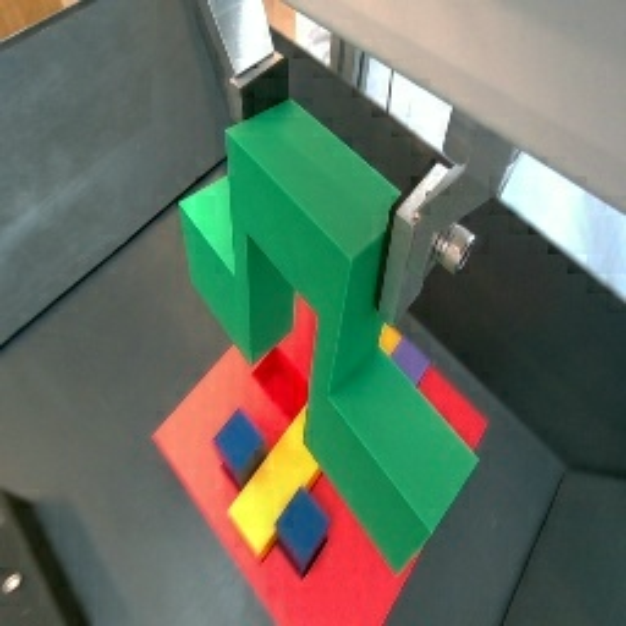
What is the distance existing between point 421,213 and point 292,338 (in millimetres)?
306

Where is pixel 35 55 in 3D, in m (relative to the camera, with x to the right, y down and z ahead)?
(-0.322, -0.230, 0.449)

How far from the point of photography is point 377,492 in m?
0.151

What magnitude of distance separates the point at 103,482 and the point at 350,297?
375 millimetres

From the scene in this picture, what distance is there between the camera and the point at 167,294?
0.483 m

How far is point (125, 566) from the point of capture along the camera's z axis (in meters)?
0.362

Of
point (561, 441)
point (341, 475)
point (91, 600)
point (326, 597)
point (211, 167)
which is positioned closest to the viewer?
point (341, 475)

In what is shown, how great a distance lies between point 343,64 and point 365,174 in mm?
422

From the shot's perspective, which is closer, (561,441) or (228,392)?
(228,392)

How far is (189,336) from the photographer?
0.461 m

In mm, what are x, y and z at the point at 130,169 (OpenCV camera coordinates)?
(-235, -144, 509)

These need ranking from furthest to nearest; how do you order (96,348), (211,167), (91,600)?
(211,167) > (96,348) > (91,600)

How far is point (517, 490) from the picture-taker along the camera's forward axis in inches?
15.73

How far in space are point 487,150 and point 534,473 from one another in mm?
408

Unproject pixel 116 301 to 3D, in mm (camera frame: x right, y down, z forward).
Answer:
(-239, -10, 477)

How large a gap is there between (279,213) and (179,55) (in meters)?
0.505

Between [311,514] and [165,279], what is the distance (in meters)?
0.316

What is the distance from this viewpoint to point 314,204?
0.122 m

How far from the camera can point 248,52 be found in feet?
0.452

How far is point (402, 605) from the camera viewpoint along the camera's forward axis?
14.01 inches

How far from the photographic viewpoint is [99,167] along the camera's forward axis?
489 mm

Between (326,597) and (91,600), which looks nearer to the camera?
(326,597)
